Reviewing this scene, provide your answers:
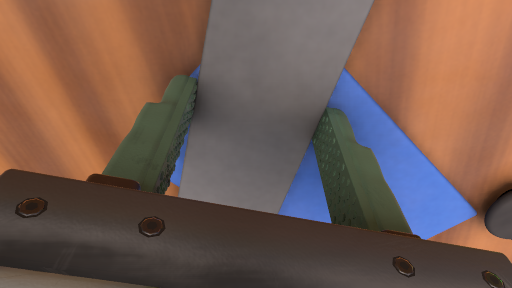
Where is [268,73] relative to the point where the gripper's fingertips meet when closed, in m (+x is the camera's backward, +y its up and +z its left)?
(0.014, 0.015, -0.004)

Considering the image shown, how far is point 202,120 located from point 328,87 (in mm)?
60

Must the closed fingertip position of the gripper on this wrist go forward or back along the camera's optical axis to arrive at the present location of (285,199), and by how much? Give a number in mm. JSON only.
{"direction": "forward", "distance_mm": 35}

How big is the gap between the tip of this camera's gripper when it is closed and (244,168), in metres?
0.034

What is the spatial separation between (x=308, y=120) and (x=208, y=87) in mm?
49

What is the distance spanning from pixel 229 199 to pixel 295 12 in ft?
0.349

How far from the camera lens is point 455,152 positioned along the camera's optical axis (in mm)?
170

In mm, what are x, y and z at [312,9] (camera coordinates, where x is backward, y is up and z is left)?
(-122, 52, -22)

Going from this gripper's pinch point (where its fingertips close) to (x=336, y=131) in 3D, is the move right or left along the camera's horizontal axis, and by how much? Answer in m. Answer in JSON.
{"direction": "right", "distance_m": 0.032}

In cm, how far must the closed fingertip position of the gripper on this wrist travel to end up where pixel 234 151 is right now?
2.5

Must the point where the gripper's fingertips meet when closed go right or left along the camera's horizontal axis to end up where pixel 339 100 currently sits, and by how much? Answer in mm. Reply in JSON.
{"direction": "right", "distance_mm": 38}

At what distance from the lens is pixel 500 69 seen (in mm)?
143

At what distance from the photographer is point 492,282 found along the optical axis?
6.7 centimetres

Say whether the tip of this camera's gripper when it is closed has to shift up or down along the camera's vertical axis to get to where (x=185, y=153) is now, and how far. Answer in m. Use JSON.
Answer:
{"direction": "down", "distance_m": 0.021}

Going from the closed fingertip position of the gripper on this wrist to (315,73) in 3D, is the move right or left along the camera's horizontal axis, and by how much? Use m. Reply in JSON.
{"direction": "right", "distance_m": 0.025}

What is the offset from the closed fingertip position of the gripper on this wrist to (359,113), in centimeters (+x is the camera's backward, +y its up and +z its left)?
(0.0, -0.1, -4.8)

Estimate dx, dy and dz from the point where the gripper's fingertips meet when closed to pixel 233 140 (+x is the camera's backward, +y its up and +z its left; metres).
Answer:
(-0.007, -0.014, 0.012)

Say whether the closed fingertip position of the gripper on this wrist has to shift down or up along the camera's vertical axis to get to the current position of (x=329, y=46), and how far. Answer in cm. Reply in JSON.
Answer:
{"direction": "up", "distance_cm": 2.4}

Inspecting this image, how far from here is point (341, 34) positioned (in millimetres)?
128

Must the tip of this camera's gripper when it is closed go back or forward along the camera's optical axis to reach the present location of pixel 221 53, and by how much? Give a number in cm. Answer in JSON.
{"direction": "back", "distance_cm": 1.9}
